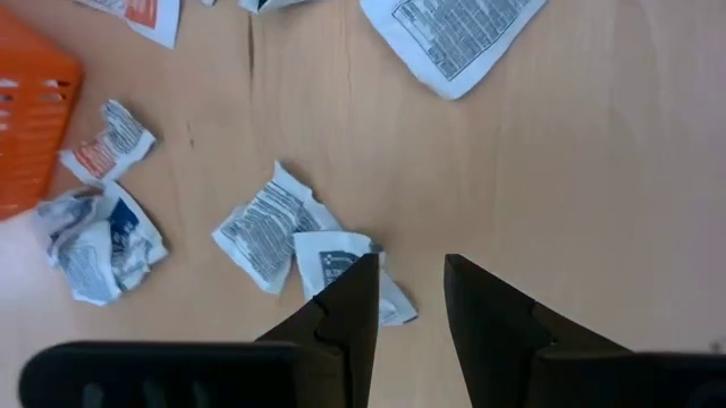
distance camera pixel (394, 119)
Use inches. Roughly 5.6 inches
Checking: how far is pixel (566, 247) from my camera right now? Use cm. Roughly 13.6 centimeters
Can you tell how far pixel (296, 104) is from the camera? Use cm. Roughly 15.2 centimeters
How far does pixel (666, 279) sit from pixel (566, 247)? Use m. Roughly 0.035 meters
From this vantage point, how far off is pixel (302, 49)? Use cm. Roughly 14.7 centimeters
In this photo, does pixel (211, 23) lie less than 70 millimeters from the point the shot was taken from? No
